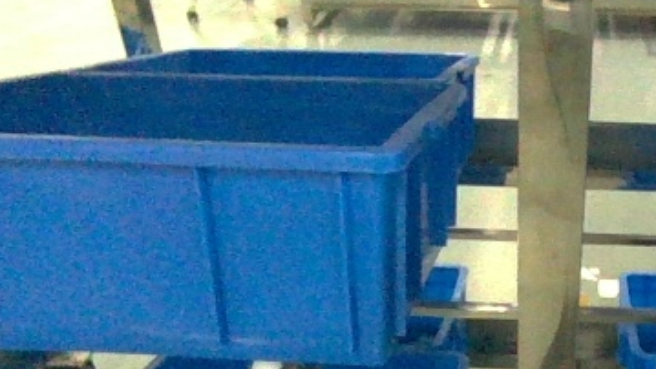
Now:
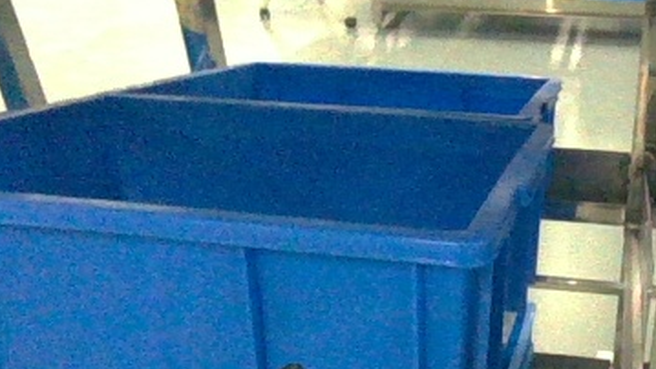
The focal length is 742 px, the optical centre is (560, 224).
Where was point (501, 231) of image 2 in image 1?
[411, 148]
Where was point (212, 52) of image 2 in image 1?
[150, 46]
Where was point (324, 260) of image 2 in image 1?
[264, 175]
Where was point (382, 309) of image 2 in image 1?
[314, 214]
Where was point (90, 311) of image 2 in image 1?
[63, 233]
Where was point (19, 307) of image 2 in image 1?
out of view
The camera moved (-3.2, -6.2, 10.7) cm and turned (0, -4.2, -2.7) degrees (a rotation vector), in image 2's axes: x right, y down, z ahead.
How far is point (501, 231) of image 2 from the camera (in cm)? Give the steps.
Match in image 1: (411, 148)
Lens distortion: small
Without the rotation = (411, 148) rotated by (0, 4.2, 2.7) degrees = (471, 143)
Parallax in y = 143 − 231 = -88 px
Pixels from centre = 143 − 224 = -81 px
Depth = (focal length × move down − pixels from centre × move ahead) ÷ parallax = (742 × (-6.2) − (-81) × 10.7) ÷ (-88) = (-4600.4 − (-866.7)) ÷ (-88) = -3733.7 ÷ (-88) = 42.4 cm
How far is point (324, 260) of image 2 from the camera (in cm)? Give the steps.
Match in image 1: (264, 175)
Lens distortion: small
Without the rotation = (264, 175) rotated by (0, 4.2, 2.7) degrees = (328, 164)
Parallax in y = 164 − 260 = -96 px
Pixels from centre = 164 − 224 = -60 px
Depth = (focal length × move down − pixels from centre × move ahead) ÷ parallax = (742 × (-6.2) − (-60) × 10.7) ÷ (-96) = (-4600.4 − (-642)) ÷ (-96) = -3958.4 ÷ (-96) = 41.2 cm
